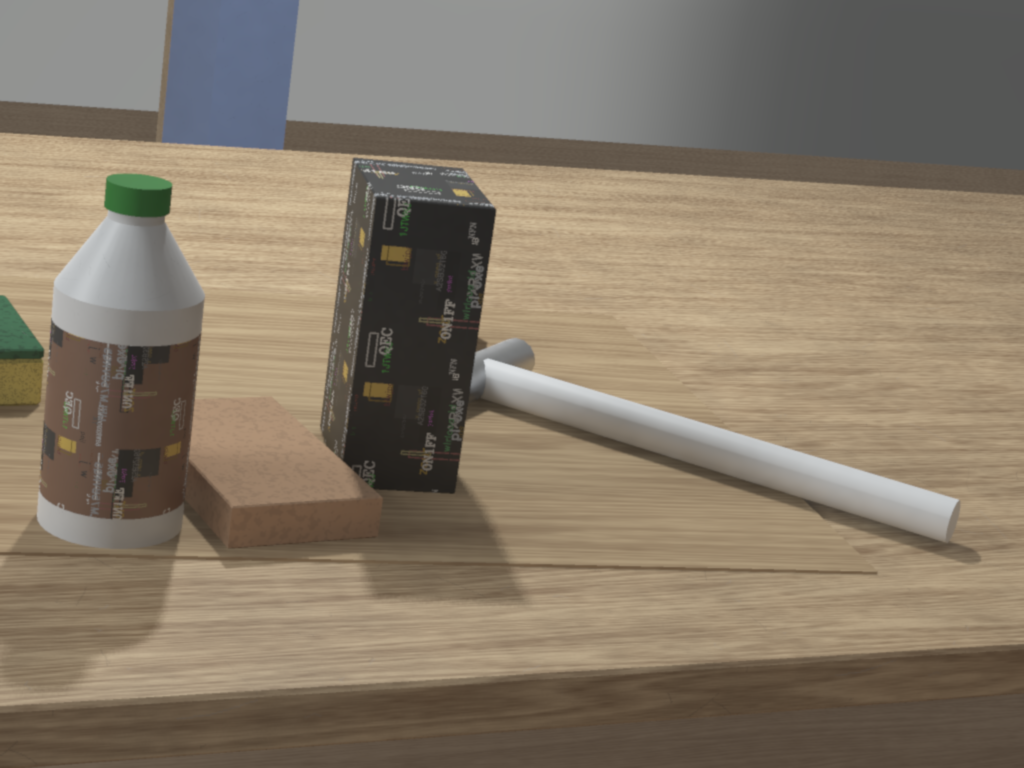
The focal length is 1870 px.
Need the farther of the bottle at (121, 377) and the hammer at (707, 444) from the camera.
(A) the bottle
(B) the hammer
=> B
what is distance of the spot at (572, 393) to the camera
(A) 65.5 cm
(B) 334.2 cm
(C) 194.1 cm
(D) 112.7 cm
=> D
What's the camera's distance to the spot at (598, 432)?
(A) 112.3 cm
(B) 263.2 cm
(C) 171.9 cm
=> A
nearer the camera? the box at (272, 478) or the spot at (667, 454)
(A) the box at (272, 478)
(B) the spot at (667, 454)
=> A
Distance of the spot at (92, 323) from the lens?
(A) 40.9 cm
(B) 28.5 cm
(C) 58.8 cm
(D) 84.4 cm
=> D
